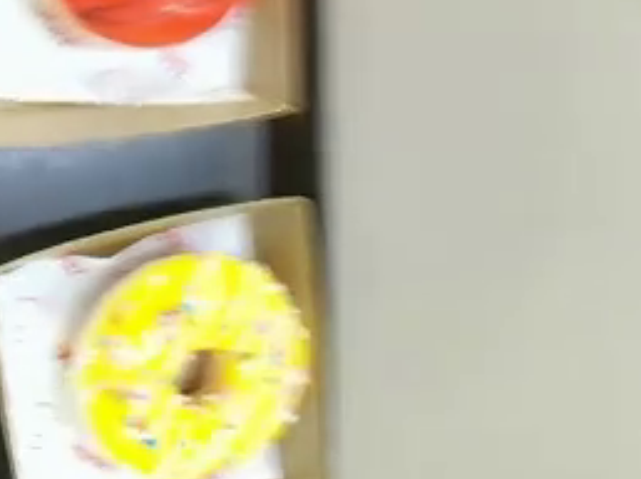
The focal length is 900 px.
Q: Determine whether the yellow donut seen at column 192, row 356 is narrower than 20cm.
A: yes
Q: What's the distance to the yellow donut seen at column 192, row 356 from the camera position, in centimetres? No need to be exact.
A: around 35cm
